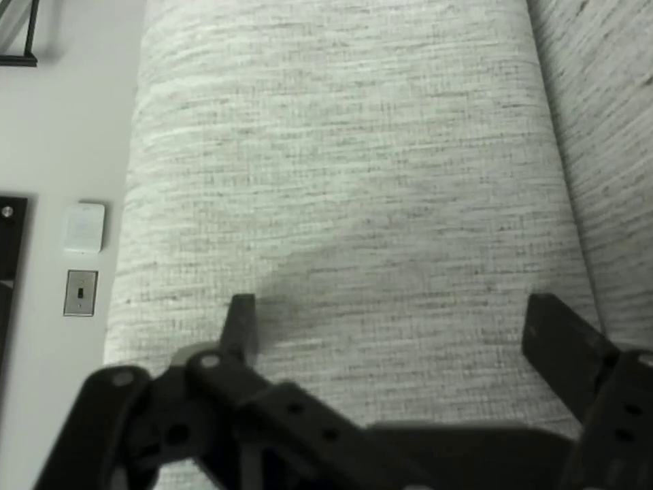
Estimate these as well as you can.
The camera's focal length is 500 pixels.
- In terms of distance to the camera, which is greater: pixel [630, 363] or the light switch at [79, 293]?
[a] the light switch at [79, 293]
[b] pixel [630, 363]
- [a]
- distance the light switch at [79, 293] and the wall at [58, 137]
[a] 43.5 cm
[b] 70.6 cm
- [a]
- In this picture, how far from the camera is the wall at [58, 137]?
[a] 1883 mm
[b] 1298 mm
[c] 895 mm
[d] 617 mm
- [b]
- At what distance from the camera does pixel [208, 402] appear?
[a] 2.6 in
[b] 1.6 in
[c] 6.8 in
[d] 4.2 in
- [d]
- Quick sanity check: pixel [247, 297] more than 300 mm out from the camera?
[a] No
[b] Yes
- [a]
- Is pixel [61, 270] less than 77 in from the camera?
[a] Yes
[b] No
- [a]
